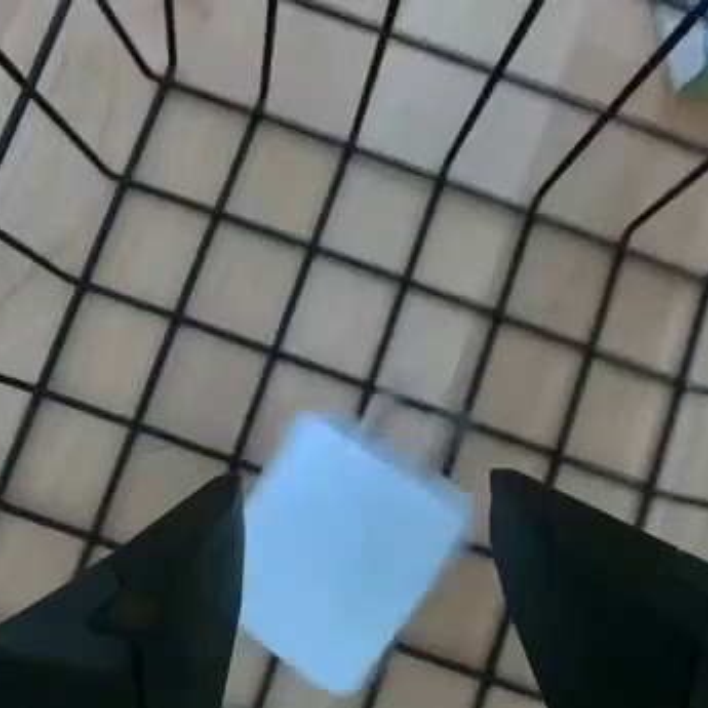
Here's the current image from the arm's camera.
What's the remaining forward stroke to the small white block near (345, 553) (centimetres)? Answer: 1.8
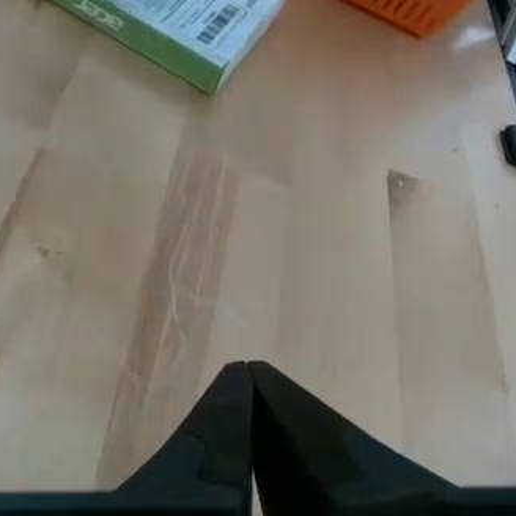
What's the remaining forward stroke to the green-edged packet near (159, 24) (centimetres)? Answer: 13.8
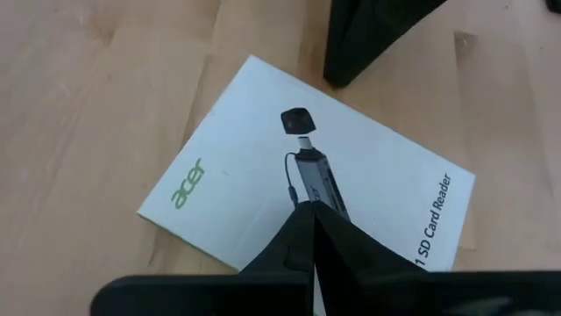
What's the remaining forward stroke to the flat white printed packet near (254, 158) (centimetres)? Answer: 1.3
